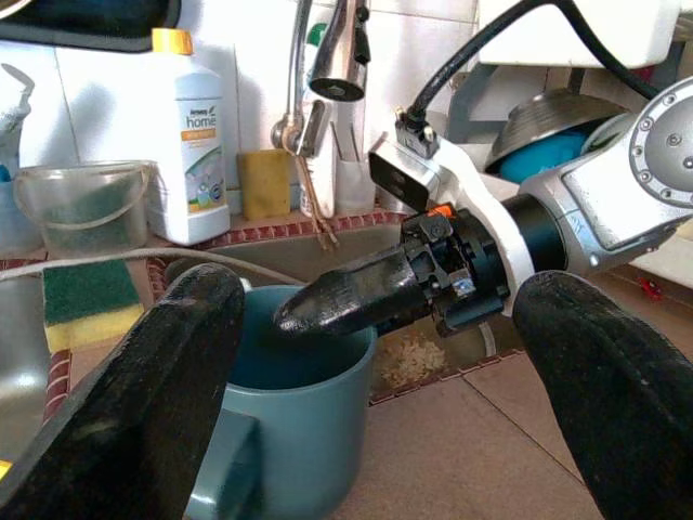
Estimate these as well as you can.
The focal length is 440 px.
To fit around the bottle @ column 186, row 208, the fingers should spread sixty-nine millimetres.
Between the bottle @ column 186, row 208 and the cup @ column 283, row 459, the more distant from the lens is the bottle.
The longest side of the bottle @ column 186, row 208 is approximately two hundred twenty-two millimetres.
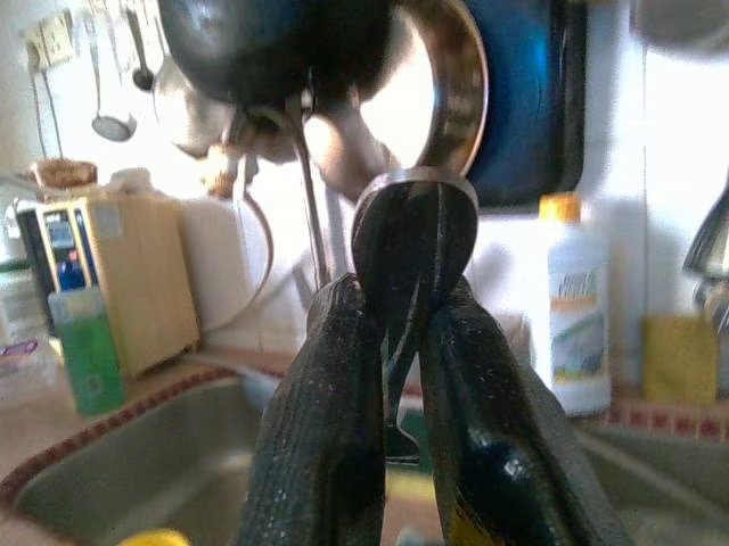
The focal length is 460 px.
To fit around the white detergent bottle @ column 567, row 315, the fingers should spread sixty-nine millimetres.
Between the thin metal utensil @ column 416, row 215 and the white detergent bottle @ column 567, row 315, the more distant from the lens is the white detergent bottle.
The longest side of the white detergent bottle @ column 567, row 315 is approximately two hundred twenty-three millimetres.
